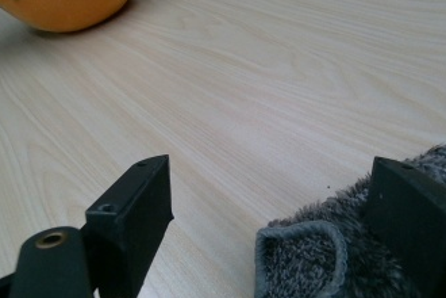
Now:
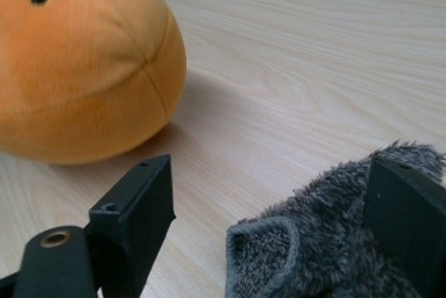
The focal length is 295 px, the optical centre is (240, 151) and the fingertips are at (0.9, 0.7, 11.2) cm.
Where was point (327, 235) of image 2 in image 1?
[374, 242]
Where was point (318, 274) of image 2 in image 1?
[369, 292]
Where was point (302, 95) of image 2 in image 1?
[334, 79]
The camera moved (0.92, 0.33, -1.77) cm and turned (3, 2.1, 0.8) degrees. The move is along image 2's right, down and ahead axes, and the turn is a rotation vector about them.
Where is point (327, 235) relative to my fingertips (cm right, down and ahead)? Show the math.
Match in image 1: (374, 242)
Lens distortion: small
With the camera's turn undone = (374, 242) rotated by (-3, -2.1, -0.8) degrees = (365, 256)
Disparity in x = 365 - 327 = 38 px
Pixels from centre = 365 - 240 = 125 px
Depth = (focal length * move right - pixels from centre * move ahead) / disparity = (295 * 0.92 - 125 * (-1.77)) / 38 = (271.4 - (-221.25)) / 38 = 492.65 / 38 = 13.0 cm
Right of the camera = (x - centre x) * depth / focal length = (327 - 240) * 13.0 / 295 = 3.8 cm
Down from the camera = (y - centre y) * depth / focal length = (235 - 151) * 13.0 / 295 = 3.7 cm
Offset = (right, down, depth) - fingertips = (3.8, 3.7, 13.0) - (0.9, 0.7, 11.2) = (2.9, 3.0, 1.8) cm
Would the fingertips close on that exact spot? no
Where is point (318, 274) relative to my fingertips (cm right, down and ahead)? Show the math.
Match in image 1: (369, 292)
Lens distortion: small
With the camera's turn undone = (369, 292) rotated by (-3, -2.1, -0.8) degrees = (362, 307)
Disparity in x = 362 - 318 = 44 px
Pixels from centre = 362 - 240 = 122 px
Depth = (focal length * move right - pixels from centre * move ahead) / disparity = (295 * 0.92 - 122 * (-1.77)) / 44 = (271.4 - (-215.94)) / 44 = 487.34 / 44 = 11.1 cm
Right of the camera = (x - centre x) * depth / focal length = (318 - 240) * 11.1 / 295 = 2.9 cm
Down from the camera = (y - centre y) * depth / focal length = (274 - 151) * 11.1 / 295 = 4.6 cm
Offset = (right, down, depth) - fingertips = (2.9, 4.6, 11.1) - (0.9, 0.7, 11.2) = (2.0, 3.9, -0.1) cm
Would the fingertips close on that exact spot? no
